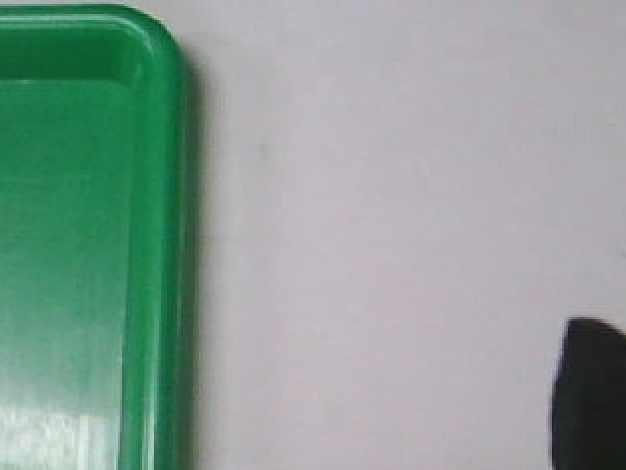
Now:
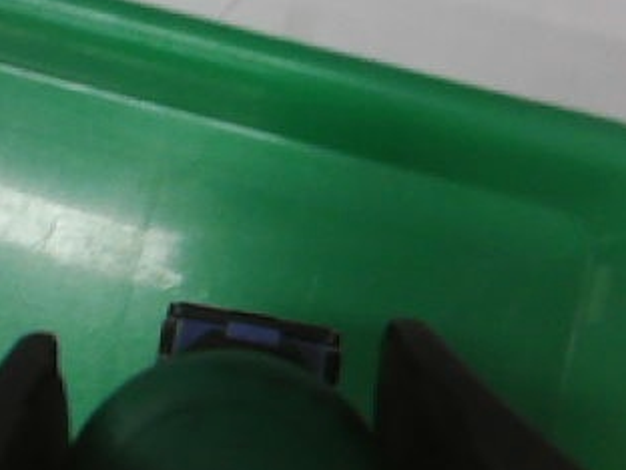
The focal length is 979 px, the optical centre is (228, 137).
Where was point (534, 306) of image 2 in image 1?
[108, 142]
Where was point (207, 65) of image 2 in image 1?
out of view
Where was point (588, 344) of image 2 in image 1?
[138, 150]
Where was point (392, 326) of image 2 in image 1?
on the gripper
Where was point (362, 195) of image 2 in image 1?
out of view
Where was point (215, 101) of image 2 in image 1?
out of view
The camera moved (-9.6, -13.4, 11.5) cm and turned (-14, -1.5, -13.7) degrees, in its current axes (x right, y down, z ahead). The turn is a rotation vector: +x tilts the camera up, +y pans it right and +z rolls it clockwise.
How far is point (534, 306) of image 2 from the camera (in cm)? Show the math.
In image 1: (108, 142)
Lens distortion: small
With the camera's turn undone = (108, 142) rotated by (14, 1.5, 13.7) degrees = (162, -126)
Shift in y = -126 - 306 = -432 px
Pixels from centre = -126 - 137 = -263 px
Depth = (focal length * move down - pixels from centre * move ahead) / shift = (979 * (-13.4) - (-263) * 11.5) / (-432) = (-13118.6 - (-3024.5)) / (-432) = -10094.1 / (-432) = 23.4 cm
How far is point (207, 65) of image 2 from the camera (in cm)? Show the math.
In image 1: out of view, so can't triangulate
Depth by eye ~ 21.8 cm
